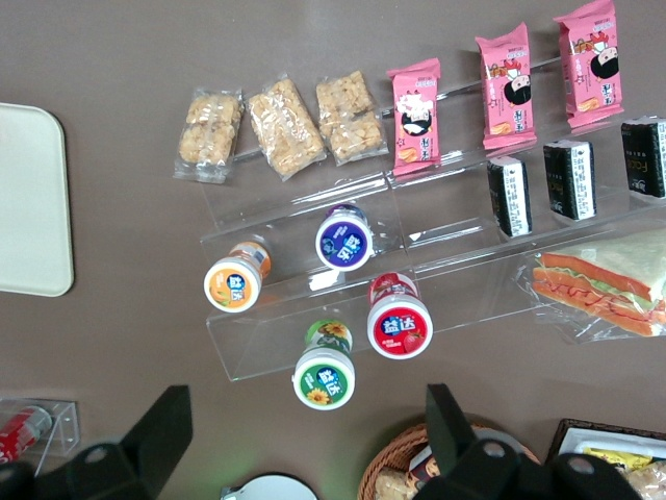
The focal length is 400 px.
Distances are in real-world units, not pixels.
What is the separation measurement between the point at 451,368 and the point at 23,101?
70.0 cm

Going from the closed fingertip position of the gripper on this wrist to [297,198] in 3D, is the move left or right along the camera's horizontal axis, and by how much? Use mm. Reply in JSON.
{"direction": "left", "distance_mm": 45}

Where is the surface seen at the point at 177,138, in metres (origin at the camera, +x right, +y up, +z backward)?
(-0.212, 0.149, -0.529)

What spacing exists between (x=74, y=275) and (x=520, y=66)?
25.67 inches

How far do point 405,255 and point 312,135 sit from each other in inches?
8.14

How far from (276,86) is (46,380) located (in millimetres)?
589

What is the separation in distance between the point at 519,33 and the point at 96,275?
635mm

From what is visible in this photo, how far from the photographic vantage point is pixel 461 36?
482 millimetres

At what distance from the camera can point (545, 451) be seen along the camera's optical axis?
0.636m

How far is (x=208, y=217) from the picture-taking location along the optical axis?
1.825 feet

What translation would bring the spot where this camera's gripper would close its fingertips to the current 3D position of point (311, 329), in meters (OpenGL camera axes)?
(-0.017, -0.029, -0.263)

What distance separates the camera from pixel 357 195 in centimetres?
53.3

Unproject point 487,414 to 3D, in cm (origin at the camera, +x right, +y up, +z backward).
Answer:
(23.4, -25.5, -62.3)

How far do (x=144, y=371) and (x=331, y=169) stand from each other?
1.415 feet

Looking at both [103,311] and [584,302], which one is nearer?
[584,302]

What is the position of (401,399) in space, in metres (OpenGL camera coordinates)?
(0.099, -0.232, -0.623)

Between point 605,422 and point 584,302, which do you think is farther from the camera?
point 605,422

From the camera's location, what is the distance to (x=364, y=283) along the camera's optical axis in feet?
1.379

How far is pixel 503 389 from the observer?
61.0 centimetres

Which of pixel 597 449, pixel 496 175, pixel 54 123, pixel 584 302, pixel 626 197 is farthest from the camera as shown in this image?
pixel 597 449

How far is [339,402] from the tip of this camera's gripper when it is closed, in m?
0.223

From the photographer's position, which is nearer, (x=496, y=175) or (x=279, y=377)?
(x=496, y=175)

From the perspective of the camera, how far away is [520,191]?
38.8 cm

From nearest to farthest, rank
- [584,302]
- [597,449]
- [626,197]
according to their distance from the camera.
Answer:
[584,302], [626,197], [597,449]

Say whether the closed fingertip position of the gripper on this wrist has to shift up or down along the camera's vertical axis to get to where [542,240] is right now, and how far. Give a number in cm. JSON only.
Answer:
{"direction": "up", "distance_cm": 6.4}

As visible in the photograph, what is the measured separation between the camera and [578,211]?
0.391 m

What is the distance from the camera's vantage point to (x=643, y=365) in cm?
58.9
